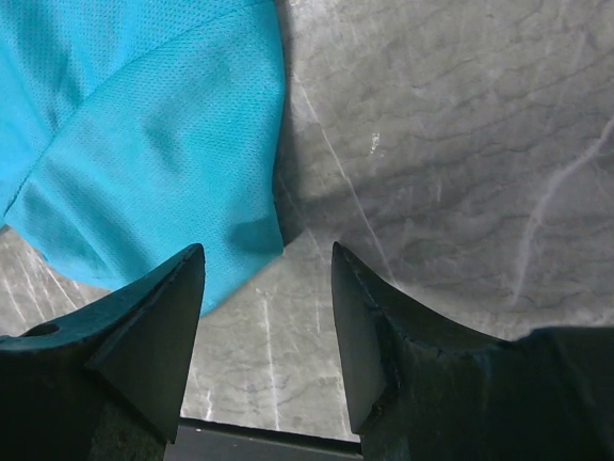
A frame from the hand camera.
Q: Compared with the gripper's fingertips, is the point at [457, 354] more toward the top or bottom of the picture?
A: The point at [457, 354] is nearer the bottom of the picture than the gripper's fingertips.
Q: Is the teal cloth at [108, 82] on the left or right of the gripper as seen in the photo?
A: Going by the photo, left.
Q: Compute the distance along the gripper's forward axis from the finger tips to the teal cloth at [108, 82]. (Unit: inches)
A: The teal cloth at [108, 82]: 1.9 in.
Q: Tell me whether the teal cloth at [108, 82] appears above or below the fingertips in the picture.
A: In the picture, the teal cloth at [108, 82] is above the fingertips.
